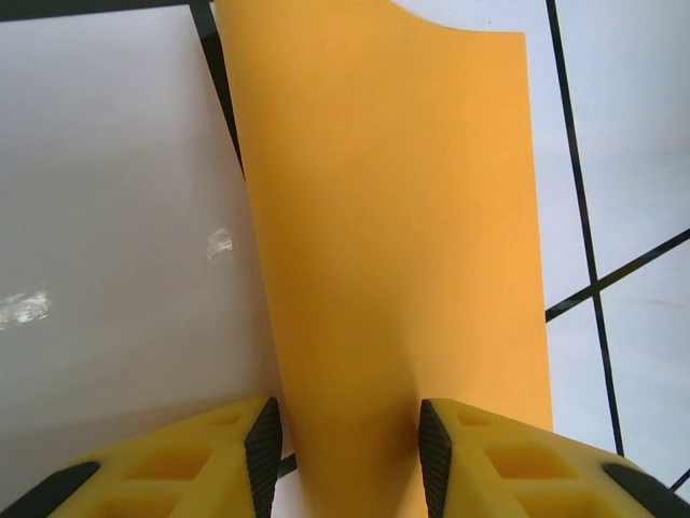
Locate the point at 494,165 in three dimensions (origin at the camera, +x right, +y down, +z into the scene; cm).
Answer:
(4.1, -2.6, 11.6)

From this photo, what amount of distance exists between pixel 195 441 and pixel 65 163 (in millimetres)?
53

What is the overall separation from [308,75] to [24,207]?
5.8 cm

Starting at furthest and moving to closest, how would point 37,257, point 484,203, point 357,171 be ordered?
point 484,203, point 357,171, point 37,257

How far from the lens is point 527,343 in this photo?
0.128m

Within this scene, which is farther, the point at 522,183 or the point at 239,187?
the point at 522,183

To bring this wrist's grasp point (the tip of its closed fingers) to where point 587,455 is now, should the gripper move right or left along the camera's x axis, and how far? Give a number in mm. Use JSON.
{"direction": "right", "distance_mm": 36}

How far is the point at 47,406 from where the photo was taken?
0.076 m

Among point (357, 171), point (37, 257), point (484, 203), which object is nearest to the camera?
point (37, 257)

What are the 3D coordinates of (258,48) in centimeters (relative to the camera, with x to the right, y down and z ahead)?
(-1.6, -4.1, 8.2)

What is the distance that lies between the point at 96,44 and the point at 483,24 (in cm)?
9.3

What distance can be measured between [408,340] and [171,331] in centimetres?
5.4

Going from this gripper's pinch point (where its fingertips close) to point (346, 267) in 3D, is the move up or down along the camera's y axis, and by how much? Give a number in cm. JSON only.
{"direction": "up", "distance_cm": 3.3}

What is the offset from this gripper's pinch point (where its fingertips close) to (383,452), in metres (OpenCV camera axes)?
(0.008, 0.012, 0.008)

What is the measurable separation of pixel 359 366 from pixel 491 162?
6.5 centimetres

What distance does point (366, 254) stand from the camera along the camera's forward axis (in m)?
0.096

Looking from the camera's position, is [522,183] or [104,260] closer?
[104,260]

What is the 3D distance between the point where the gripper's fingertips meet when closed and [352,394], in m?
0.005

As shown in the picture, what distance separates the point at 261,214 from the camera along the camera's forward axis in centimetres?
8.6

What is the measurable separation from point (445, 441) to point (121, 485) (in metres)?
0.050

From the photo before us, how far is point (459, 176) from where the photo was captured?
11.0 cm

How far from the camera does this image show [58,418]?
0.077 meters

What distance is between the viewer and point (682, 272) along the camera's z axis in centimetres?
16.5

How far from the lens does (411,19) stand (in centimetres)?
9.9

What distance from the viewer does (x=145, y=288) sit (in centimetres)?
8.2

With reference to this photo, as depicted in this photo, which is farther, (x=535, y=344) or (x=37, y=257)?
(x=535, y=344)

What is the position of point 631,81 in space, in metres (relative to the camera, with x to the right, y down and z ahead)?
(0.097, -0.060, 0.142)
